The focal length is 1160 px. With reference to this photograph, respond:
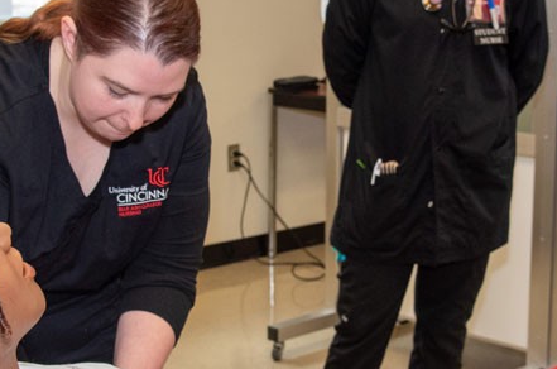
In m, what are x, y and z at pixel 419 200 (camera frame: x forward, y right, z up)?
(2.69, 0.32, -0.04)

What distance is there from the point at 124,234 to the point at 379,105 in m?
1.14

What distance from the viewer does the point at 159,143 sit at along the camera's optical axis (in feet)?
5.58

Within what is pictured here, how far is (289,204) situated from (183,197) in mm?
3118

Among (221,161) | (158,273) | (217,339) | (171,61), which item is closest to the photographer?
(171,61)

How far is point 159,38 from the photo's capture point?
4.86 ft

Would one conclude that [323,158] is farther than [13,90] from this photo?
Yes

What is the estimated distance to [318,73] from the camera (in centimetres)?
490

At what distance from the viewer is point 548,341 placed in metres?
3.40

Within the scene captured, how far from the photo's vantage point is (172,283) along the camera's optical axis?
1.76 m

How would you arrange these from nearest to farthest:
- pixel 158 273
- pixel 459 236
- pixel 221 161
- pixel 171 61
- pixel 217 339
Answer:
pixel 171 61 < pixel 158 273 < pixel 459 236 < pixel 217 339 < pixel 221 161

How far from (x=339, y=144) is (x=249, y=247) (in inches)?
48.0

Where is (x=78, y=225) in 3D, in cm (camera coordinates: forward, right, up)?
(166, -29, -6)

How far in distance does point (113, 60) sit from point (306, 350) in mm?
2458

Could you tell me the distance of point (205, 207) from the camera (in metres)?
1.82

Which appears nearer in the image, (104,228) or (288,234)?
(104,228)

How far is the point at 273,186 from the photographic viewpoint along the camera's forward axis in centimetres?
477

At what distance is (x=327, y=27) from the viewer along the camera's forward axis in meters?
2.78

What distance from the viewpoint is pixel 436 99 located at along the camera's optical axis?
263 centimetres

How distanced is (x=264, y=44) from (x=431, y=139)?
213 cm

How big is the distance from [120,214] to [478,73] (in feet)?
4.02

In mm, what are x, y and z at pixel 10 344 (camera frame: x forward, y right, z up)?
(1137, -266, -159)

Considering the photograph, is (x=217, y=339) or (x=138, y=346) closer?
(x=138, y=346)
